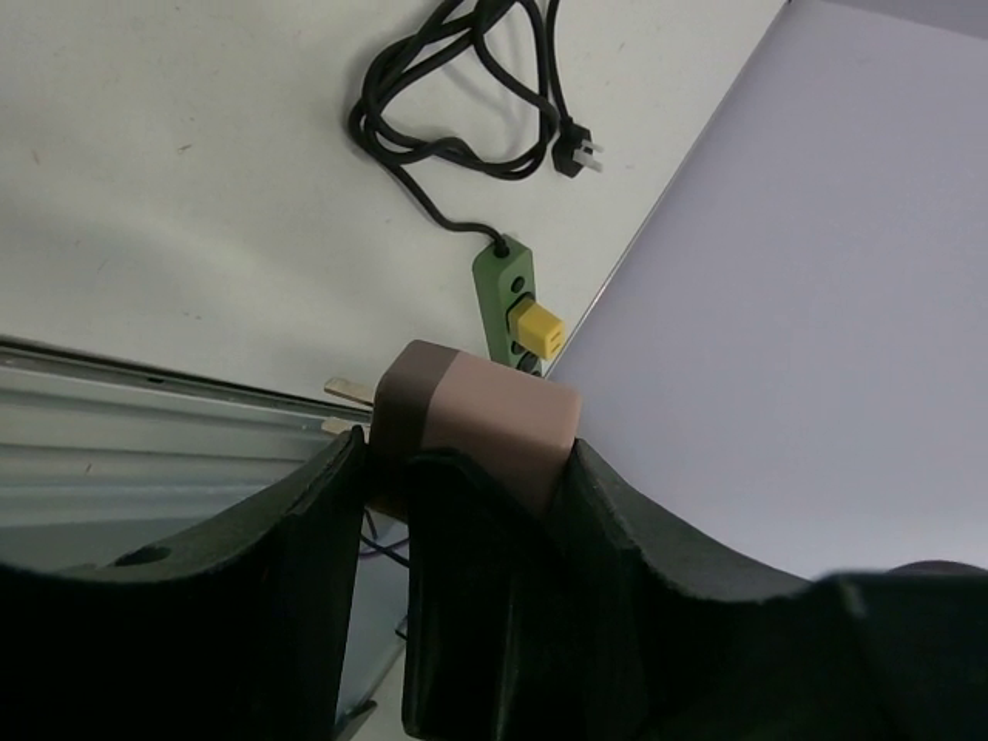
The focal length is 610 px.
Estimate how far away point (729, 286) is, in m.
0.78
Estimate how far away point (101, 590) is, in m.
0.04
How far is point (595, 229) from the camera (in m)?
0.66
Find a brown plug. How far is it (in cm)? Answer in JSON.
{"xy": [479, 425], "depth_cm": 13.2}
